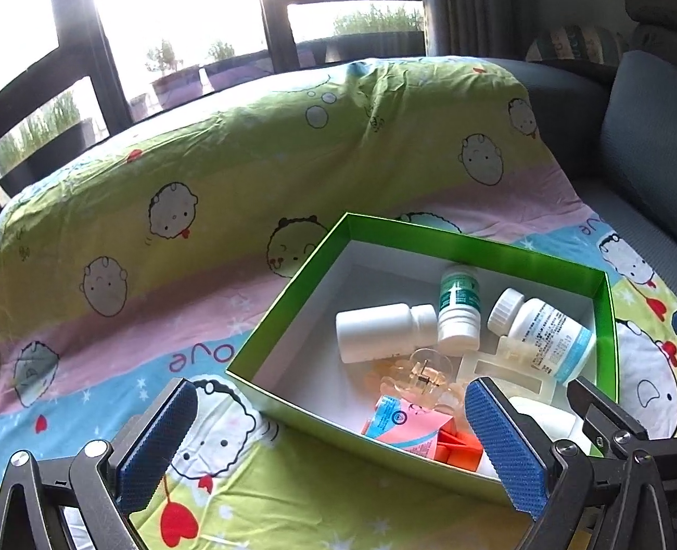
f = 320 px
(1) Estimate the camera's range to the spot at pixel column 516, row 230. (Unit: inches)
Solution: About 15 in from the camera.
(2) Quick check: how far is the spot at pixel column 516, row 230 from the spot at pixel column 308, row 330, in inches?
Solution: The distance is about 12 in.
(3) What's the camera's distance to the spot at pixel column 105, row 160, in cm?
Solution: It's about 36 cm away.
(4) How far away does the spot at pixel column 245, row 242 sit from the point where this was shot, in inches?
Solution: Depth: 16 in.
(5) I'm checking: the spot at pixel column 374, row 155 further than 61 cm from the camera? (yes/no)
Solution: no
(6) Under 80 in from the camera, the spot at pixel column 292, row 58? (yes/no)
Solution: yes
